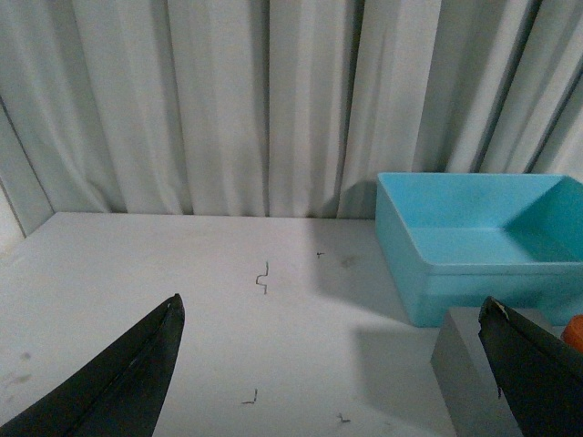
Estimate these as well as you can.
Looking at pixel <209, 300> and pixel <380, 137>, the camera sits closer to pixel <209, 300>.
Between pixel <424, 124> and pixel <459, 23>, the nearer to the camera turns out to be pixel <459, 23>.
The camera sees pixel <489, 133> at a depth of 57.2 cm.
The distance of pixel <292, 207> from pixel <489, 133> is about 33.9 cm.
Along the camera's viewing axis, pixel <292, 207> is 64.1 cm out.
